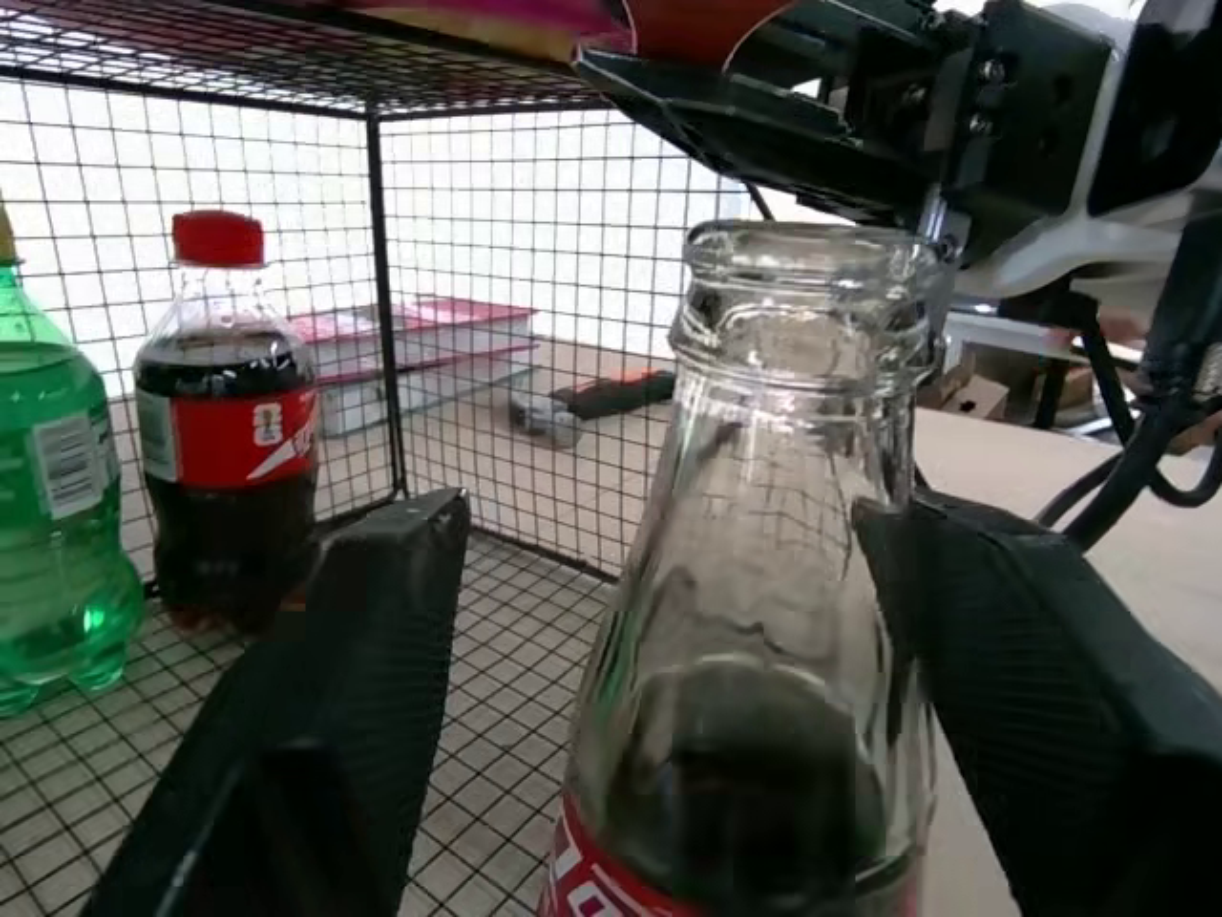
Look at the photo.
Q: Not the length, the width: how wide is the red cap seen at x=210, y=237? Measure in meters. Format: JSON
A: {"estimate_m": 0.019}
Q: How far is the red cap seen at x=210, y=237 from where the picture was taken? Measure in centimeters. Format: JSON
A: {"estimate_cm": 25.3}
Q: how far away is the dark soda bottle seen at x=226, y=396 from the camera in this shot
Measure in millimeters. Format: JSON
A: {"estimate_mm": 273}
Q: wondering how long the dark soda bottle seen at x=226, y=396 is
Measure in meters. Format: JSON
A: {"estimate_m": 0.157}
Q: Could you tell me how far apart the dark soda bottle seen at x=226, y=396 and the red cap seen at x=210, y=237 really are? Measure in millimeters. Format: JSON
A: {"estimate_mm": 56}
